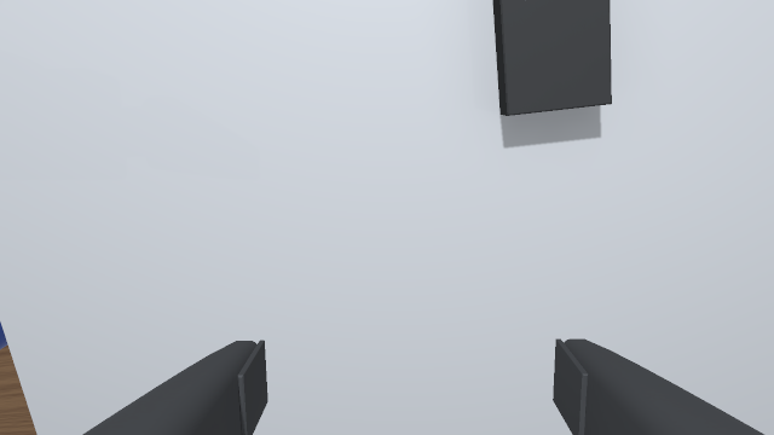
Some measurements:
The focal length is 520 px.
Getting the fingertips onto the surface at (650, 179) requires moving 14.5 cm right, 3.0 cm up and 18.3 cm forward.
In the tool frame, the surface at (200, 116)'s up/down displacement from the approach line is 6.7 cm up.
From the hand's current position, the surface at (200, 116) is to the left.
